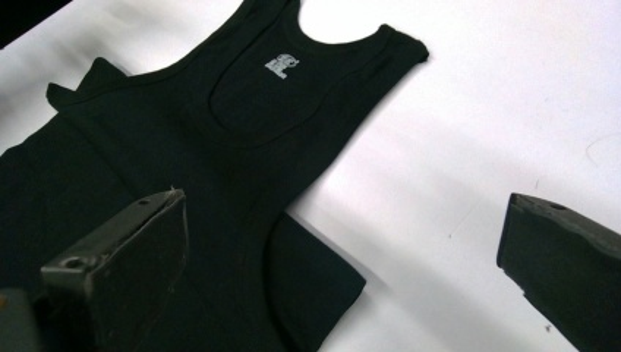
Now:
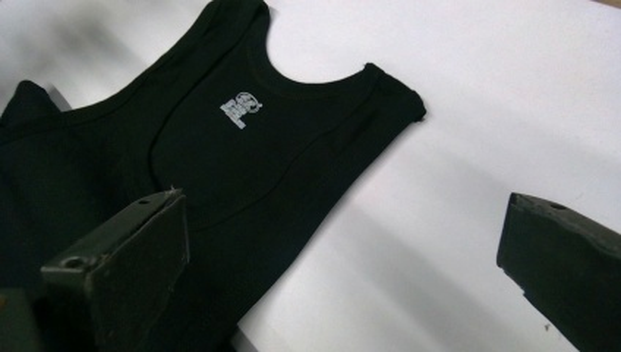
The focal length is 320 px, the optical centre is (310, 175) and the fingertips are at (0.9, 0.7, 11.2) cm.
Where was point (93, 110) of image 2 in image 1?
[159, 74]
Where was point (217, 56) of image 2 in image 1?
[259, 30]
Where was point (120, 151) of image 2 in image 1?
[185, 100]
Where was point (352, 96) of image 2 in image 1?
[370, 48]
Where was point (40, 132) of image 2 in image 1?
[119, 89]
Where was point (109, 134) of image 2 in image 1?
[175, 89]
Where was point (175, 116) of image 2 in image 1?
[228, 74]
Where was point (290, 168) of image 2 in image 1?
[325, 100]
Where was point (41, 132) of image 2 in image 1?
[120, 89]
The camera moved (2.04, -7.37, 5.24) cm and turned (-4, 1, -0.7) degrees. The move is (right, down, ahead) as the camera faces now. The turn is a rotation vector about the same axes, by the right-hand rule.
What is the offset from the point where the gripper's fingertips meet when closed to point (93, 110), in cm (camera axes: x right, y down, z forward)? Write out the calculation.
In image 1: (159, 74)
Lens distortion: small
Corrected for the turn = (159, 74) rotated by (4, -1, 0.7) degrees = (150, 46)
Parallax in y = 46 − 110 = -64 px
Pixels from centre = 46 − 175 = -129 px
Depth = (focal length × move down − pixels from centre × move ahead) / parallax = (320 × (-7.37) − (-129) × 5.24) / (-64) = (-2358.4 − (-675.96)) / (-64) = -1682.44 / (-64) = 26.3 cm
Right of the camera ≈ -18.1 cm
Down from the camera ≈ -5.4 cm
From the fingertips = (right, down, depth) − fingertips = (-18.1, -5.4, 26.3) − (0.9, 0.7, 11.2) = (-19.0, -6.1, 15.1) cm
Is that point where the fingertips would close? no
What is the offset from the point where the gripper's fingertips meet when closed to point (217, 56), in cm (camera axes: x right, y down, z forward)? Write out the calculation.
In image 1: (259, 30)
Lens distortion: small
Corrected for the turn = (259, 30) rotated by (4, -1, 0.7) degrees = (253, 1)
Parallax in y = 1 − 56 = -55 px
Pixels from centre = 1 − 175 = -174 px
Depth = (focal length × move down − pixels from centre × move ahead) / parallax = (320 × (-7.37) − (-174) × 5.24) / (-55) = (-2358.4 − (-911.76)) / (-55) = -1446.64 / (-55) = 26.3 cm
Right of the camera = (x − centre x) × depth / focal length = (217 − 310) × 26.3 / 320 = -7.6 cm
Down from the camera = (y − centre y) × depth / focal length = (56 − 175) × 26.3 / 320 = -9.8 cm
From the fingertips = (right, down, depth) − fingertips = (-7.6, -9.8, 26.3) − (0.9, 0.7, 11.2) = (-8.5, -10.5, 15.1) cm
Is that point where the fingertips would close? no
